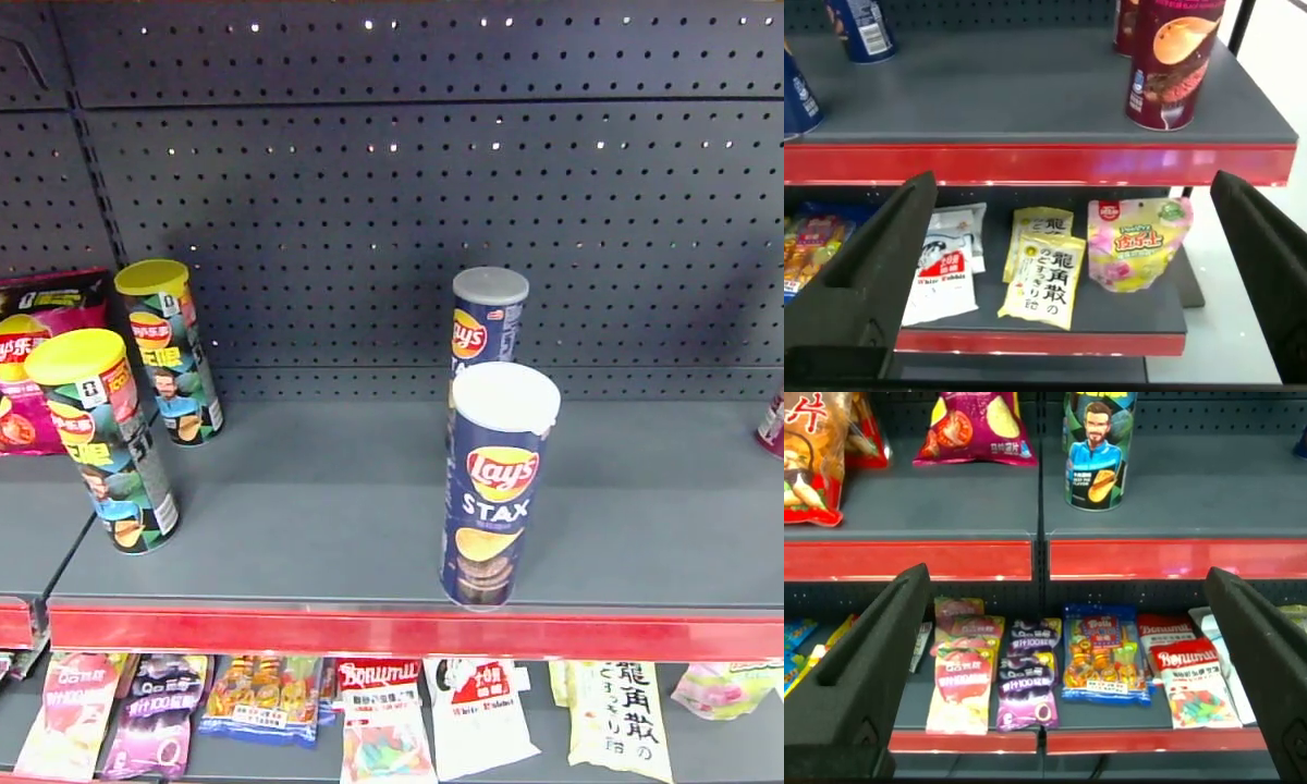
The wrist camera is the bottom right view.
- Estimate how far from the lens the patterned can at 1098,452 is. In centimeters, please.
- Approximately 35.1 cm.
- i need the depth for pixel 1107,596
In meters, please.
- Approximately 0.800 m.
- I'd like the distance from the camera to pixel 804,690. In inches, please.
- Approximately 2.9 in.
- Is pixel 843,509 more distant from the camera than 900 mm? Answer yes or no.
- No.
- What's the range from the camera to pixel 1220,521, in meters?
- Approximately 0.369 m.
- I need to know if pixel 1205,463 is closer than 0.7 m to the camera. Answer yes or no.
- Yes.
